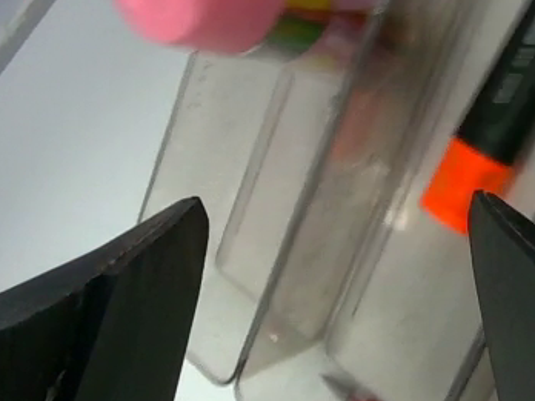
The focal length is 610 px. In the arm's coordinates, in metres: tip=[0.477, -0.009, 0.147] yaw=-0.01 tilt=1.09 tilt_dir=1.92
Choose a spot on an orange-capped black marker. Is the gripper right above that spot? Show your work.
Orange-capped black marker: pixel (494, 134)
Where the gripper would land: (504, 200)
Offset right in the image ≈ 0.005 m
Offset up in the image ≈ 0.025 m
Image right, in the arm's axes = (cos(yaw), sin(yaw)) = (cos(-0.01), sin(-0.01)) = (1.000, -0.010)
Image up, in the arm's axes = (-sin(yaw), cos(yaw)) = (0.010, 1.000)
Move = offset right * image right + offset up * image up = 0.005 * (1.000, -0.010) + 0.025 * (0.010, 1.000) = (0.005, 0.025) m
Target = tip + move = (0.477, -0.009) + (0.005, 0.025) = (0.482, 0.016) m
Distance to move = sqrt(0.005^2 + 0.025^2) = 0.025 m
Lined up (within 0.02 m)? 0.025 >= 0.02, so no
